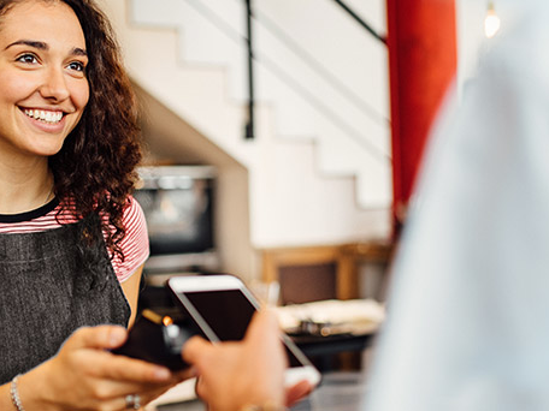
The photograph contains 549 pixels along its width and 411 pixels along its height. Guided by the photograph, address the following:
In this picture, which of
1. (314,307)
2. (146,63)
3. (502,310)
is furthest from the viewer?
(146,63)

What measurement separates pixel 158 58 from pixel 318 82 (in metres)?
1.03

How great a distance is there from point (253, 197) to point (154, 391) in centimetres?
383

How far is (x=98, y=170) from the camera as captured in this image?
5.14ft

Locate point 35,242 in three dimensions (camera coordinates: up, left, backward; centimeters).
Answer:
(-6, 38, -145)

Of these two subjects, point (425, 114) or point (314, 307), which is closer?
point (314, 307)

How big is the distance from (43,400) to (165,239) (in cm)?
374

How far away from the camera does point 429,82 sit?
532 cm

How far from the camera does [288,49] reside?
16.4 ft

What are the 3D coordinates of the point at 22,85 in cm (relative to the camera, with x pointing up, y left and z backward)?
(18, 37, -135)

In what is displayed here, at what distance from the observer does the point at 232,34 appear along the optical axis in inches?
183

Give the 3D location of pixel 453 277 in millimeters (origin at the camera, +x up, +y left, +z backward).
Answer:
(-29, -73, -381)

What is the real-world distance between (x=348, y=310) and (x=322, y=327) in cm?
33

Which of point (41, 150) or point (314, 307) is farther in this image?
point (314, 307)

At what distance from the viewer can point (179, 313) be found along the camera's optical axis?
3.34 feet

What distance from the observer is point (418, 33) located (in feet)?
17.3

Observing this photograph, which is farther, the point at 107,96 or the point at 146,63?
the point at 146,63

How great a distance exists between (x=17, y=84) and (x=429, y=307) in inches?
42.7

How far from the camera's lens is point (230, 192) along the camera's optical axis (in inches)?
196

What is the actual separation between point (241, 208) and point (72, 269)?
134 inches

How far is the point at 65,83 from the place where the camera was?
4.57 ft

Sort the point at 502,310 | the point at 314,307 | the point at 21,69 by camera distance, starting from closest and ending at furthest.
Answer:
the point at 502,310 < the point at 21,69 < the point at 314,307

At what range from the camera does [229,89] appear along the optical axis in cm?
464
